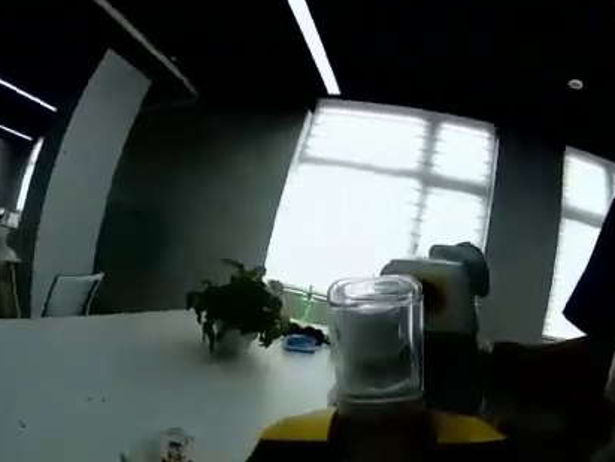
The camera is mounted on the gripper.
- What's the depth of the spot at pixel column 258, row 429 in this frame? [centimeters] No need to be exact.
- The depth of the spot at pixel column 258, row 429 is 59 centimeters.
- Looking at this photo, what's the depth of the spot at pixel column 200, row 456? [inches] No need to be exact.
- The spot at pixel column 200, row 456 sits 17 inches from the camera.
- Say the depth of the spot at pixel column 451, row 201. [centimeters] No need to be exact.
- The estimated depth of the spot at pixel column 451, row 201 from the camera is 242 centimeters.
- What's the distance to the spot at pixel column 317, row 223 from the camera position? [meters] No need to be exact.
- The depth of the spot at pixel column 317, row 223 is 2.74 meters.
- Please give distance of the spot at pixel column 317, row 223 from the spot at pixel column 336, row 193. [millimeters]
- In the real scene, the spot at pixel column 317, row 223 and the spot at pixel column 336, row 193 are separated by 308 millimeters, point to point.
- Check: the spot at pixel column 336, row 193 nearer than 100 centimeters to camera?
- No
